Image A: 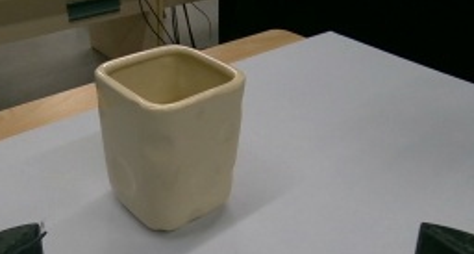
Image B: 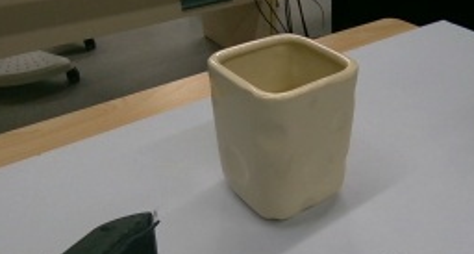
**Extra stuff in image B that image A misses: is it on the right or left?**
left

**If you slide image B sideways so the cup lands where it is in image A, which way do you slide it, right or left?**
left

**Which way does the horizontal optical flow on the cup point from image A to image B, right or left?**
right

